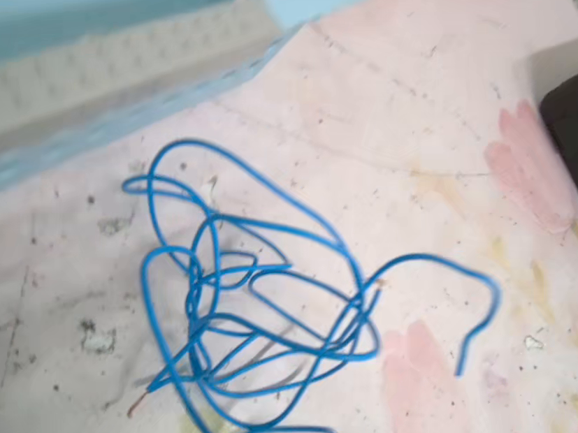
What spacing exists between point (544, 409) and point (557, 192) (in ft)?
0.527

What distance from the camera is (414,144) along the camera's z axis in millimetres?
279

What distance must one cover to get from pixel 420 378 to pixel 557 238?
0.179 meters

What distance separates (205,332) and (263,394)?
0.033m

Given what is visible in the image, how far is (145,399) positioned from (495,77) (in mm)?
328

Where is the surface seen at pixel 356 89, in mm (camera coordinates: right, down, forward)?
(39, -67, 267)

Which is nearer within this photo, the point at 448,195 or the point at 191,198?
the point at 191,198

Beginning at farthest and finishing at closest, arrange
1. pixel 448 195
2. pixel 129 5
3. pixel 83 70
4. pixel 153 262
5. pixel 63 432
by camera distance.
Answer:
pixel 448 195 > pixel 129 5 > pixel 153 262 > pixel 63 432 > pixel 83 70

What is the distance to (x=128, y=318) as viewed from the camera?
0.543ft

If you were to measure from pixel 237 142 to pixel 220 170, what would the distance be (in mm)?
16

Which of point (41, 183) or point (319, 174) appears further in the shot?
point (319, 174)

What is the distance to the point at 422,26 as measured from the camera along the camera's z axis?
0.324m

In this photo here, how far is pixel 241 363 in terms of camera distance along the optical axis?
0.597ft

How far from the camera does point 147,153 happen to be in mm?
187

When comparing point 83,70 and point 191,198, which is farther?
point 191,198

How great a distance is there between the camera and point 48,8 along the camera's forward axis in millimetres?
180

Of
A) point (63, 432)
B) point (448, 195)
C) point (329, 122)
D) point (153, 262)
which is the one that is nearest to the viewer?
point (63, 432)

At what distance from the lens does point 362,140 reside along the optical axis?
0.257m

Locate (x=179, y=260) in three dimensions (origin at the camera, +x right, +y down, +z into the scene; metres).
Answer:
(-0.042, 0.016, 0.181)

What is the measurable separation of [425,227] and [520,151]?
136 millimetres

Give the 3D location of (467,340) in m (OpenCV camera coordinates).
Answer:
(0.097, 0.063, 0.254)

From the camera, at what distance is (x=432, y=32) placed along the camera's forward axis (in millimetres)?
330

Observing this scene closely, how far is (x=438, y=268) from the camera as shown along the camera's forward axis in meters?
0.259
